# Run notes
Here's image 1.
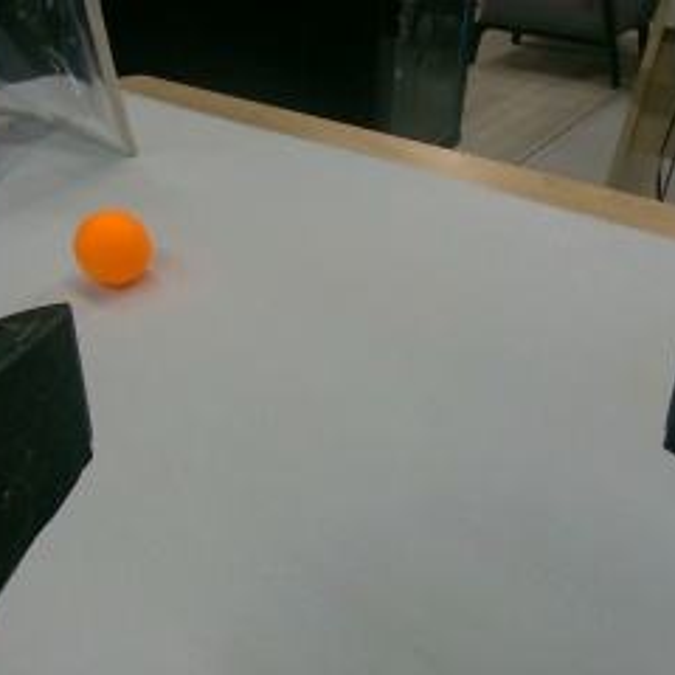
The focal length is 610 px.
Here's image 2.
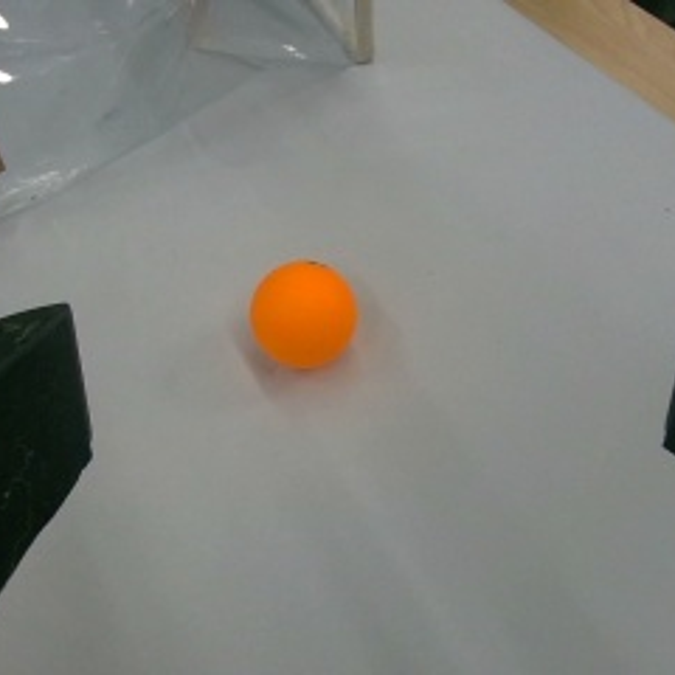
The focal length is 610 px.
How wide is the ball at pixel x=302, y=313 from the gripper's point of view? 1.6 in.
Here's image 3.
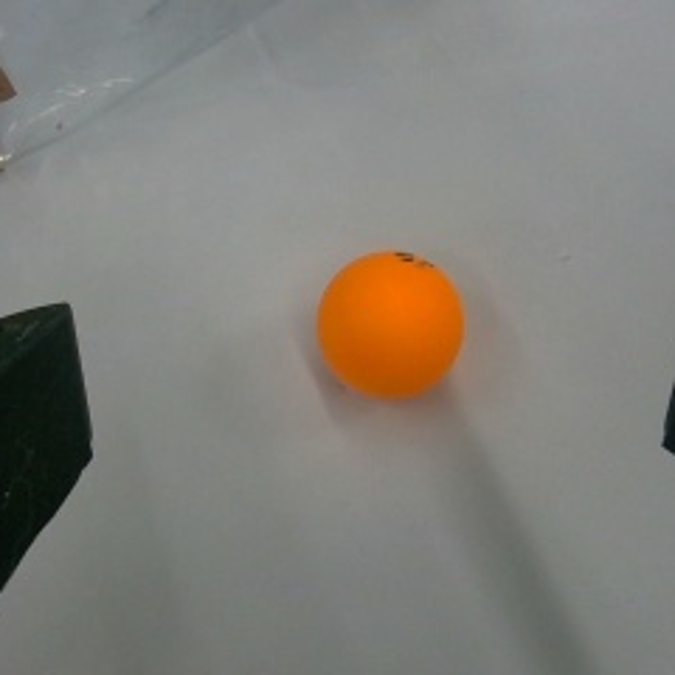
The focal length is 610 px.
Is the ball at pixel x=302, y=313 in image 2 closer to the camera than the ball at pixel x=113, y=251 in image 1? Yes.
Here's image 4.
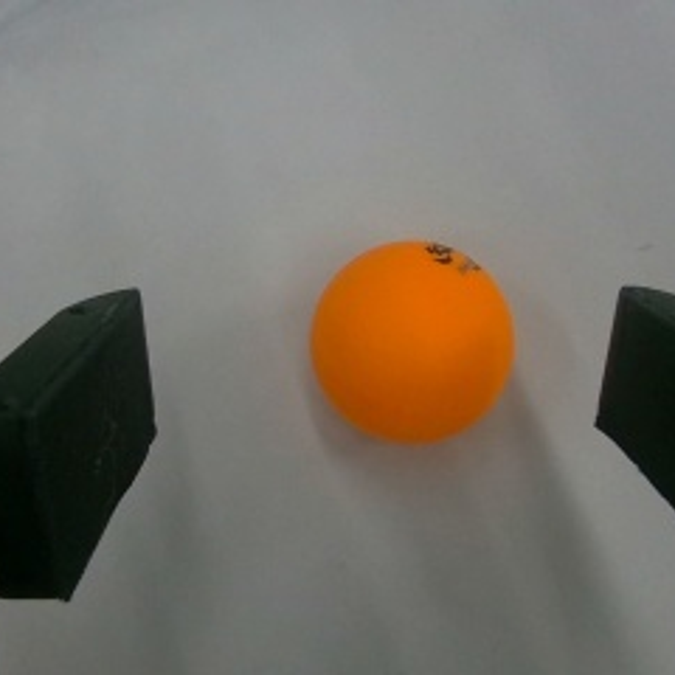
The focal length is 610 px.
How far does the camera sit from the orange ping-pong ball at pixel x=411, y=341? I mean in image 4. 4.2 in.
